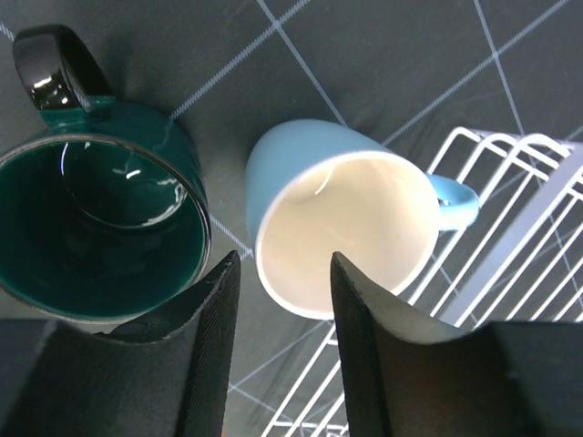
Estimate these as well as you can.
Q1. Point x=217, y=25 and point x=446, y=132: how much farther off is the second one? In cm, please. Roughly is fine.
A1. I'd say 7 cm.

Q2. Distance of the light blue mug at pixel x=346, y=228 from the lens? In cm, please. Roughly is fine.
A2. Roughly 21 cm from the viewpoint.

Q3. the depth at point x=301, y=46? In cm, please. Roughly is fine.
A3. Approximately 21 cm.

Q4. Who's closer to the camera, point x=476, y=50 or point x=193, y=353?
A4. That's point x=193, y=353.

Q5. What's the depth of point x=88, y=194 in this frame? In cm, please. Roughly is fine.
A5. That's 21 cm.

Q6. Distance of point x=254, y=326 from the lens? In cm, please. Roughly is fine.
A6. 30 cm from the camera.

